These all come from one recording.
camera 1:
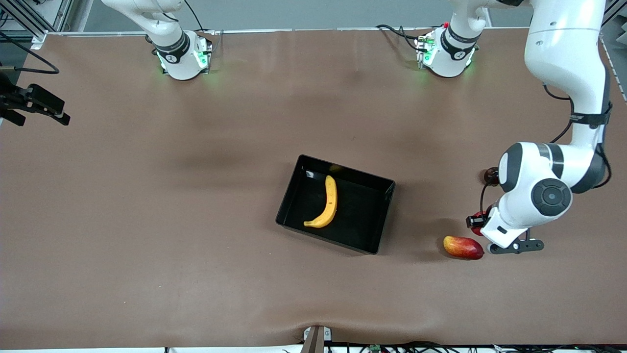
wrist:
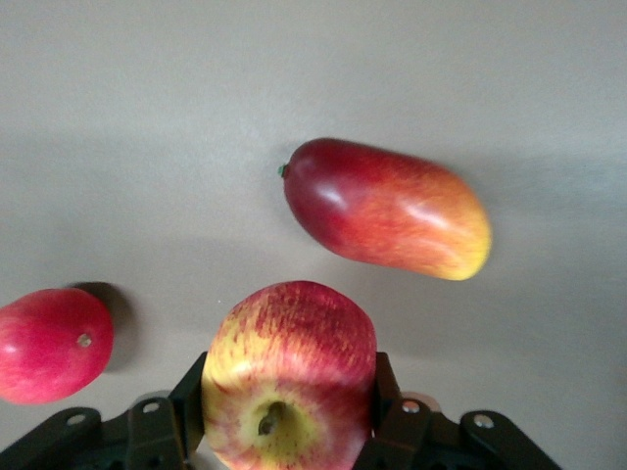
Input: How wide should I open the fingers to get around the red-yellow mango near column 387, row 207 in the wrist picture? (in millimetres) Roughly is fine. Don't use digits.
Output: sixty-one millimetres
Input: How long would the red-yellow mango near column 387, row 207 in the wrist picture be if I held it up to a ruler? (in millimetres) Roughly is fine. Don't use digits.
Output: one hundred seventeen millimetres
